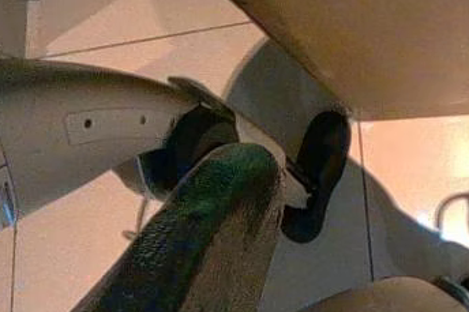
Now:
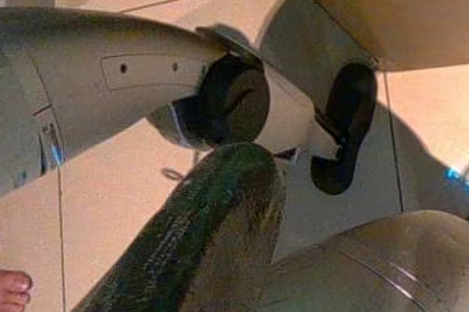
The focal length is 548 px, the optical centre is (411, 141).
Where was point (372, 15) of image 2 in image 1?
[347, 70]
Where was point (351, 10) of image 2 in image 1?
[325, 64]
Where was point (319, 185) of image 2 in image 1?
[289, 234]
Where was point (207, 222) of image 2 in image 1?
on the gripper
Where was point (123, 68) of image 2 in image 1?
[87, 123]
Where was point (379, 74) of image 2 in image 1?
[353, 123]
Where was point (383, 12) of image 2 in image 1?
[358, 68]
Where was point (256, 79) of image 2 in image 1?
[226, 132]
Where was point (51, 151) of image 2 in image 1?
[3, 212]
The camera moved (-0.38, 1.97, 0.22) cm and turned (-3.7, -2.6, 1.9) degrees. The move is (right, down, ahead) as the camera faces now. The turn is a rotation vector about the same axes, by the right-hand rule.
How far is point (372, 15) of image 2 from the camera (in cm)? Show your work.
In image 1: (347, 70)
Lens distortion: small
Corrected for the turn = (347, 70) rotated by (3.7, 2.6, -1.9) degrees = (369, 36)
Parallax in y = 36 − 15 = 21 px
Pixels from centre = 36 − 141 = -105 px
Depth = (focal length × move down − pixels from centre × move ahead) ÷ parallax = (548 × 1.97 − (-105) × 0.22) ÷ 21 = (1079.56 − (-23.1)) ÷ 21 = 1102.66 ÷ 21 = 52.5 cm
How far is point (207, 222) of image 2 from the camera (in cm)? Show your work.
In image 1: it moves with the camera, so can't triangulate
Depth by eye ≈ 7.2 cm
